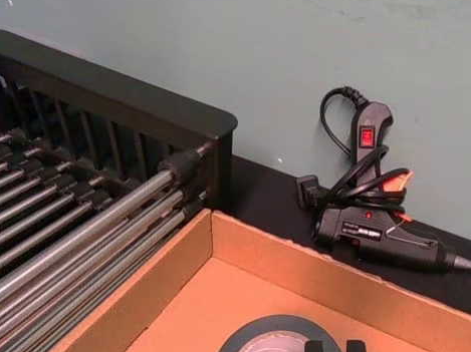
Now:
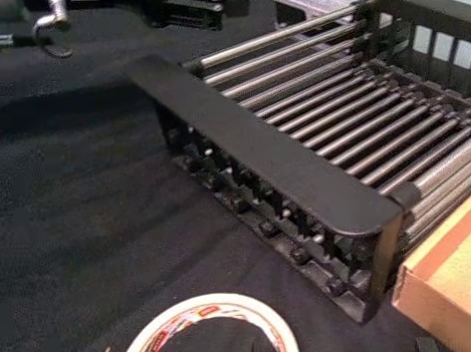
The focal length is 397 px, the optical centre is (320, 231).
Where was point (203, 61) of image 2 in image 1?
out of view
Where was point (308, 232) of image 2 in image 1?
out of view
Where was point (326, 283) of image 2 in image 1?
out of view
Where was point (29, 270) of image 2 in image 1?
out of view
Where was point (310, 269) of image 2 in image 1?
out of view
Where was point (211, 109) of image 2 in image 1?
out of view
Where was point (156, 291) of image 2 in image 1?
out of view
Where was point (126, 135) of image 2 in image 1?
out of view
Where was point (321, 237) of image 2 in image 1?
out of view
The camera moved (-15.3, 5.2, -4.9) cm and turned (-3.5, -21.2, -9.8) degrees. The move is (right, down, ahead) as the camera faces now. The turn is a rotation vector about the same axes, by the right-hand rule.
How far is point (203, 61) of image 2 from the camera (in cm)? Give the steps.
Same point in image 1: out of view, so can't triangulate
Estimated depth ≈ 29.1 cm
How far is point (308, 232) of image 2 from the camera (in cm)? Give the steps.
Same point in image 1: out of view, so can't triangulate
Estimated depth ≈ 25.1 cm
